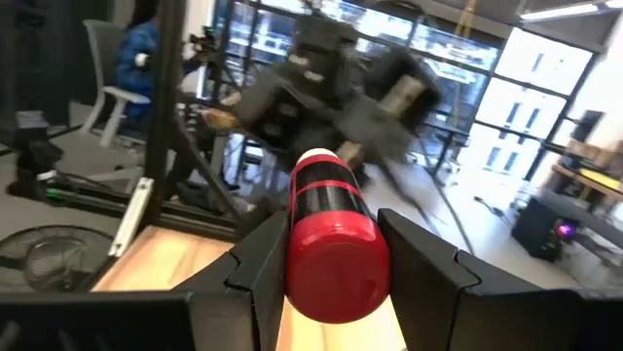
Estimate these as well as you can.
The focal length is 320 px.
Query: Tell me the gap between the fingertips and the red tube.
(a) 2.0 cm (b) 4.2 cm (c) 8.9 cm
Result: a
